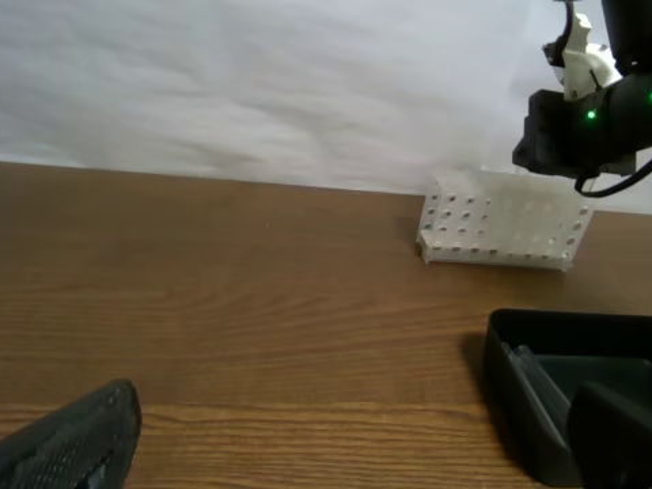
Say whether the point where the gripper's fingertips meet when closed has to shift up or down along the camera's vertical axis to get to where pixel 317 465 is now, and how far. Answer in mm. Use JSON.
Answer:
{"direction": "down", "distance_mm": 99}

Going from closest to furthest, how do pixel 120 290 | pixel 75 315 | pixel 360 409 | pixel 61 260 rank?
pixel 360 409 < pixel 75 315 < pixel 120 290 < pixel 61 260

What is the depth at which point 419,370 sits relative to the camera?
1.132ft

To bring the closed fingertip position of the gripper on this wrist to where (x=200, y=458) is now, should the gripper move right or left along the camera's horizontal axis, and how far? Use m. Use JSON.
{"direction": "left", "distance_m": 0.081}

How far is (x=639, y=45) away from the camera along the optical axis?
0.927 ft

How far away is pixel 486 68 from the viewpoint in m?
0.56

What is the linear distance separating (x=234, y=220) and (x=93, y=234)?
0.477ft

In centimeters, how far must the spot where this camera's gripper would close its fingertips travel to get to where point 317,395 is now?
23.0

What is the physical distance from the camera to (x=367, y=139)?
0.60 m

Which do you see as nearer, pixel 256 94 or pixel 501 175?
pixel 501 175

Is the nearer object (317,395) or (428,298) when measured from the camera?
(317,395)

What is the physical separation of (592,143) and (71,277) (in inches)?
17.82

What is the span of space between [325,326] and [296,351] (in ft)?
0.13

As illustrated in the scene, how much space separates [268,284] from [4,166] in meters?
0.41

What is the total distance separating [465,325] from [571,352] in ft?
0.30

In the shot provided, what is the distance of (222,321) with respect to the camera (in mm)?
373

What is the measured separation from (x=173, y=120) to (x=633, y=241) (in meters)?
0.66

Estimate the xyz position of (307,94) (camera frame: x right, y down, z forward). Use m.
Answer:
(-0.023, -0.194, 0.570)

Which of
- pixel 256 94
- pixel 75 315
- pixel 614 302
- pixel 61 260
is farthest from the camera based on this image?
pixel 256 94

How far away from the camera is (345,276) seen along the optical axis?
1.468 feet

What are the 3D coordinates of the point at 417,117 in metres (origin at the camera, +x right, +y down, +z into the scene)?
(0.125, -0.173, 0.591)

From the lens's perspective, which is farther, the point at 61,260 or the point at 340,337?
the point at 61,260

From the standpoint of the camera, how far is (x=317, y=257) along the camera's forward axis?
0.47 m

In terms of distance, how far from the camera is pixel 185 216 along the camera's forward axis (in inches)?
20.44

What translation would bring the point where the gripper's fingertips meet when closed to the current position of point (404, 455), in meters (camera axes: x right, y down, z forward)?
(0.045, 0.100, 0.183)

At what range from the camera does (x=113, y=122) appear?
579 mm

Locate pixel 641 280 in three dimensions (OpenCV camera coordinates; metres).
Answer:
(0.382, 0.043, 0.505)
